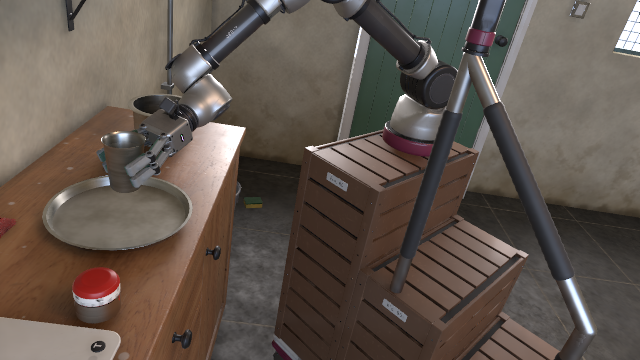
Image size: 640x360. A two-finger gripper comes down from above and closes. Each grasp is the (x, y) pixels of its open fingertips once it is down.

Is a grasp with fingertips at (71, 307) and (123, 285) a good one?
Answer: Yes

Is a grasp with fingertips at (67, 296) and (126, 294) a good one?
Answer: Yes

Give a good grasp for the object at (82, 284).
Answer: [[64, 301], [127, 289]]

